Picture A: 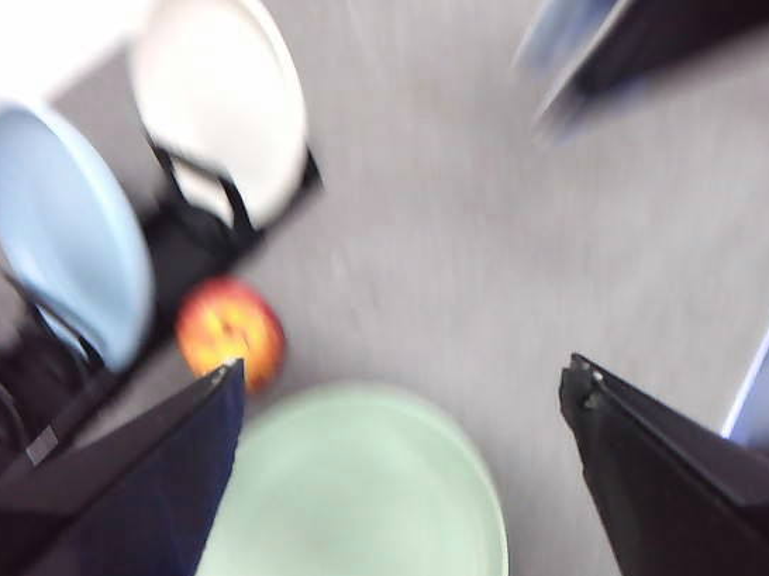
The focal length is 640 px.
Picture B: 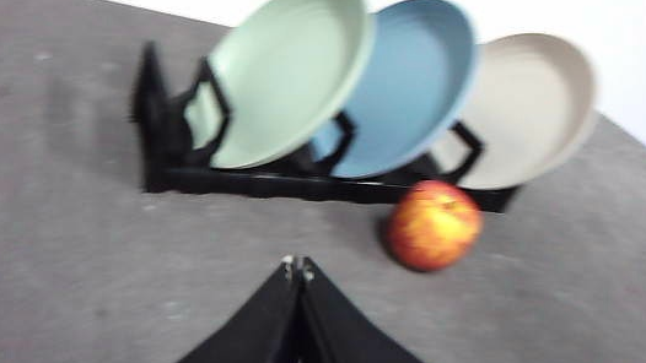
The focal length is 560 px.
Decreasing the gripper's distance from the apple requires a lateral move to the right.
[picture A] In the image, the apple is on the left.
